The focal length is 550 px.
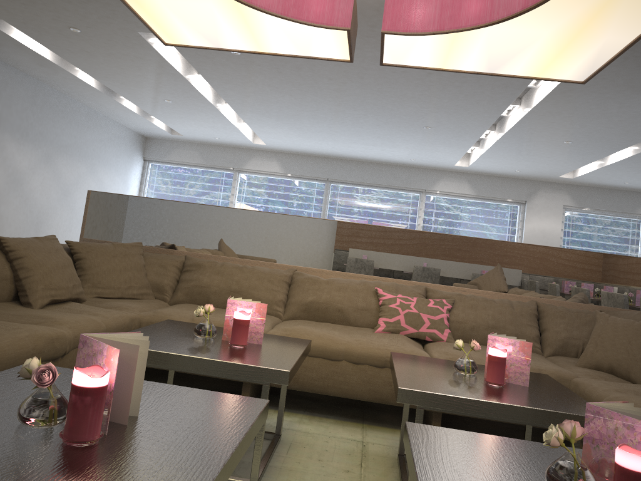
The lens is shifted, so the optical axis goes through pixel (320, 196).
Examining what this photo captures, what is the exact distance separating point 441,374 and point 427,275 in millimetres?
1477

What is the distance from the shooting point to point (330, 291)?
318cm

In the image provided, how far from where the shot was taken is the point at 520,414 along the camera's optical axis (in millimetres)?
1697

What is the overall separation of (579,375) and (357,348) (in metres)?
1.04

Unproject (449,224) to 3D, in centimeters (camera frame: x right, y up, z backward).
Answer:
(234, -50, -1002)

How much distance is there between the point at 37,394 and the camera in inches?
41.2

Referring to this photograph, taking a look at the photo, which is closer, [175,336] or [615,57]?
[175,336]

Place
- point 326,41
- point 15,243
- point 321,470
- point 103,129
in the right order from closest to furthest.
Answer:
point 321,470, point 15,243, point 326,41, point 103,129

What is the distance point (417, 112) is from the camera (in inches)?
250

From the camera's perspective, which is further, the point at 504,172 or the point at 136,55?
the point at 504,172

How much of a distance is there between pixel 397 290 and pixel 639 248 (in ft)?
27.1

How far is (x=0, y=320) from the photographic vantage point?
2.05 m

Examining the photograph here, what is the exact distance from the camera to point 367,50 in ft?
15.2

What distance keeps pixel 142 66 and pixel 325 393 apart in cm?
446

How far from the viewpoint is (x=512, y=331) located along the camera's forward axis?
120 inches

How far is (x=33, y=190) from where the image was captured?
7282mm

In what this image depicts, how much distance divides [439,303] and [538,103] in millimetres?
3165

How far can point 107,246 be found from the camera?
3165 mm

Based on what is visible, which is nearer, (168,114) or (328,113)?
(328,113)

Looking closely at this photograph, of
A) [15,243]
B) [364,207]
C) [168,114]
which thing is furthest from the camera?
[364,207]

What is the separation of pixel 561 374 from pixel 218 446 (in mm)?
2012

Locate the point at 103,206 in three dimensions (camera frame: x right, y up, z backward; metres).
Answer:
(-1.46, -0.07, -3.71)

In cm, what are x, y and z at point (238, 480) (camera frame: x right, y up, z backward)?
(-27, -93, -182)
